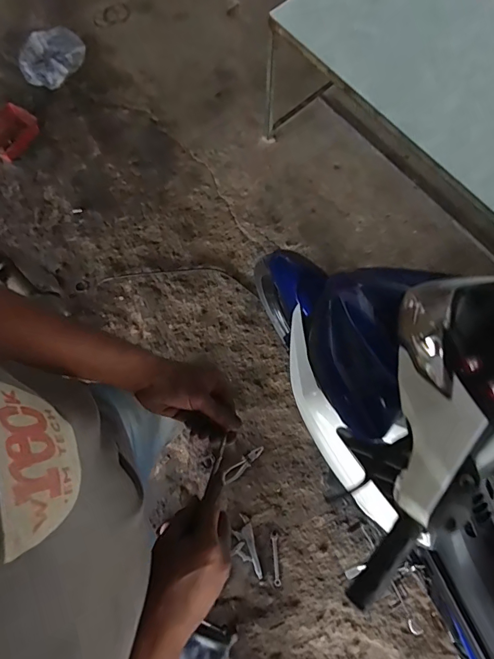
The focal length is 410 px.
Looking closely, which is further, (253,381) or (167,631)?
(253,381)

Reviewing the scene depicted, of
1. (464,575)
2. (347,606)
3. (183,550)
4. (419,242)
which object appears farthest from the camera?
(419,242)

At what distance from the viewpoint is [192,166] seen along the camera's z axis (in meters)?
1.639

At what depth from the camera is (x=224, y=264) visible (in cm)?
157.5

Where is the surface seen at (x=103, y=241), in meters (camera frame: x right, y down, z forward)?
(-0.546, -0.336, 1.567)

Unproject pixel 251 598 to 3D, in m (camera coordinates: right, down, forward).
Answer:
(0.014, 0.850, 1.303)

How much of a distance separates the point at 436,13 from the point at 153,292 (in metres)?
1.223

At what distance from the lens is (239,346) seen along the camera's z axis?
4.905 feet

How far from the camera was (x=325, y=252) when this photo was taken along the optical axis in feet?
5.232

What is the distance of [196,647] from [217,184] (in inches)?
59.93

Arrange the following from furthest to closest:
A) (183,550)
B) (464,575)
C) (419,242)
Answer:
(419,242) > (464,575) > (183,550)

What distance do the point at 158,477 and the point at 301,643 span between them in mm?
675

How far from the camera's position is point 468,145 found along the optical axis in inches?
43.32

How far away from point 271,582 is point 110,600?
1214 mm

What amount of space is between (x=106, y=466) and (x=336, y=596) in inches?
49.55

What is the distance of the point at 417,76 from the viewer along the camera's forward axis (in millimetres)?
1146

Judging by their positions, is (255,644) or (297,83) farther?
(297,83)

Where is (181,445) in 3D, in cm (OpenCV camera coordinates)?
(-22.7, 39.9, 141.6)

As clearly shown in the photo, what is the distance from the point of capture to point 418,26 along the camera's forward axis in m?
1.173

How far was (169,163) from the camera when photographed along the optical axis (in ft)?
5.380

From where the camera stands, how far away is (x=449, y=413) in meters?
0.456

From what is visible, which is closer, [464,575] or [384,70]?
[464,575]

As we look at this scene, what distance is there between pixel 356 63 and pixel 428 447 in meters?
1.157
